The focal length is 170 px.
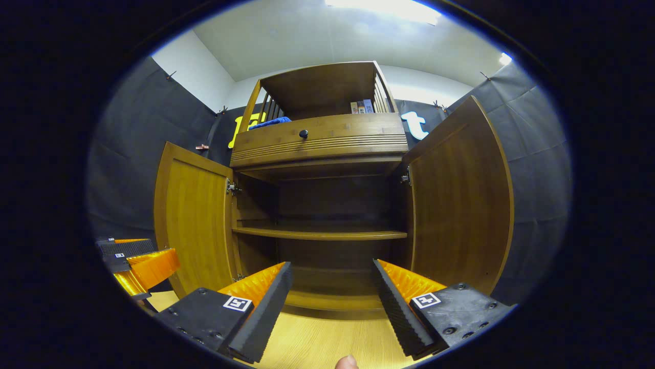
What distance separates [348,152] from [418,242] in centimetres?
30.5

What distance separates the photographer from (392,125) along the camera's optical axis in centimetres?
41.2

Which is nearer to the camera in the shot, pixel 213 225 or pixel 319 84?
pixel 213 225

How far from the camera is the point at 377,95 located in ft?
2.283

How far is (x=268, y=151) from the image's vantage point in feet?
1.527

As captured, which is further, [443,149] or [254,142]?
[254,142]

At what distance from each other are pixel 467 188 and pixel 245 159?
1.847 feet

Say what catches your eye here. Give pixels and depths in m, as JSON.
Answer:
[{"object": "wooden shoe cabinet", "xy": [320, 141], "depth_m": 0.442}, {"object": "shelf", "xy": [320, 234], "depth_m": 0.432}]

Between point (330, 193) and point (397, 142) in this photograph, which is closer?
point (397, 142)

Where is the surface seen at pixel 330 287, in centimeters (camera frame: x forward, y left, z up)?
(56.8, -0.9, -46.7)

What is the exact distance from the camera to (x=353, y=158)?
42.5cm

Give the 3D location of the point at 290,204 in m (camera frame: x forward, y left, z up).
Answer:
(0.749, 0.180, -0.083)

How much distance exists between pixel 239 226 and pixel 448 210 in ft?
1.966

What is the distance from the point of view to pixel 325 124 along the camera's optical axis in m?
0.451

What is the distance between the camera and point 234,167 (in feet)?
1.589

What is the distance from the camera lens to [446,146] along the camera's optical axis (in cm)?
20.8

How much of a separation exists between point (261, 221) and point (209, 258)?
0.304 metres

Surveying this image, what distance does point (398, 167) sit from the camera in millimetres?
456
